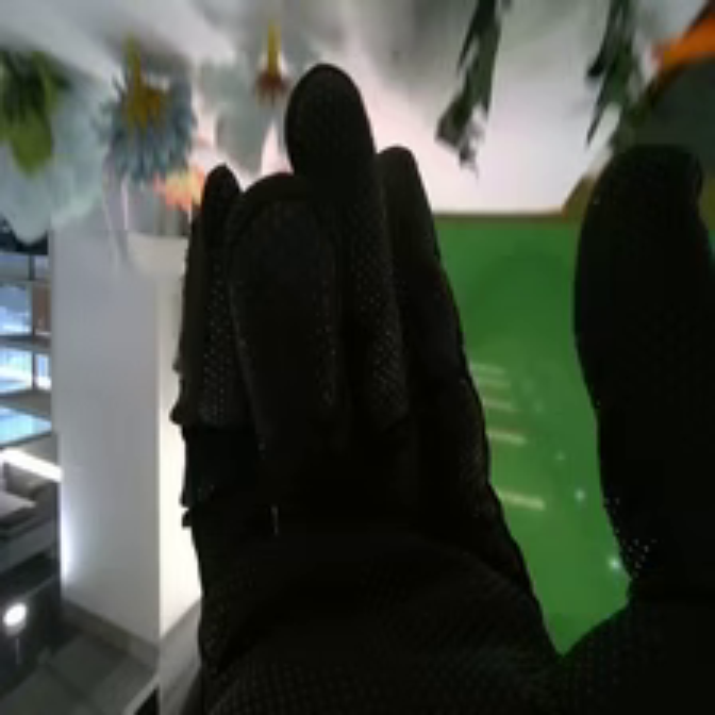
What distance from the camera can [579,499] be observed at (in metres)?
1.15

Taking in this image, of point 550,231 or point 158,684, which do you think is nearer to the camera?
point 550,231

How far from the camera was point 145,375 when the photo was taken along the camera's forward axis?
9.555 ft

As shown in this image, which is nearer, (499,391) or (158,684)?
(499,391)

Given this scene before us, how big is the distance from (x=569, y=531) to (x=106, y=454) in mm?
3395

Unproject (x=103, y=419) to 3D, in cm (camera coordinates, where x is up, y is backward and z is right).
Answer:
(-30.8, -301.9, -217.3)

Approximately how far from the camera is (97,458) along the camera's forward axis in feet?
10.02

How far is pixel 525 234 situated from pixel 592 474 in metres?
0.48

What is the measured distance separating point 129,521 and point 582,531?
3.28 m

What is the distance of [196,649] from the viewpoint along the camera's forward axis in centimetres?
336.2

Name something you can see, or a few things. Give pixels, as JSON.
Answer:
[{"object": "blue-petalled flower", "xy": [148, 132]}]

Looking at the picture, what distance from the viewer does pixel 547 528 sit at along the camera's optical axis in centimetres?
118.5

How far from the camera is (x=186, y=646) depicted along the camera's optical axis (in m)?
3.26

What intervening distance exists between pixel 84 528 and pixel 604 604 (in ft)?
12.40

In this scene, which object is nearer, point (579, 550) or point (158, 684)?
point (579, 550)

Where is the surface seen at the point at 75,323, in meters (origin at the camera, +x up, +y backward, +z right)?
(0.148, -3.033, -2.428)

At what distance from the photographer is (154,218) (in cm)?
275.1

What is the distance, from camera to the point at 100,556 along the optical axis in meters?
3.09
